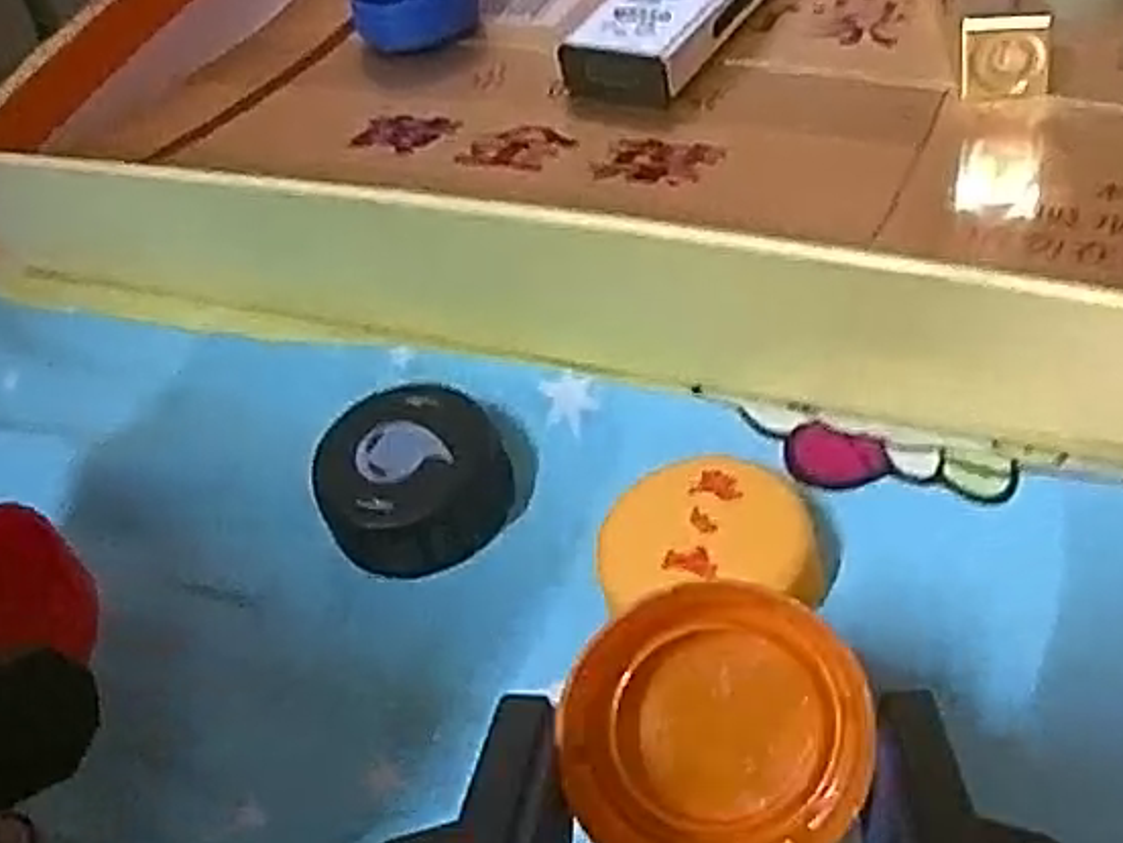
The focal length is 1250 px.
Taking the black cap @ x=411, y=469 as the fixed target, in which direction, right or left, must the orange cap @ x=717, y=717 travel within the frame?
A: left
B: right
A: left
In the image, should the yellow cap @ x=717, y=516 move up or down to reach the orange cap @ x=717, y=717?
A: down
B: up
A: down
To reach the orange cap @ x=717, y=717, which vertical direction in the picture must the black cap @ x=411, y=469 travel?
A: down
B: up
A: down
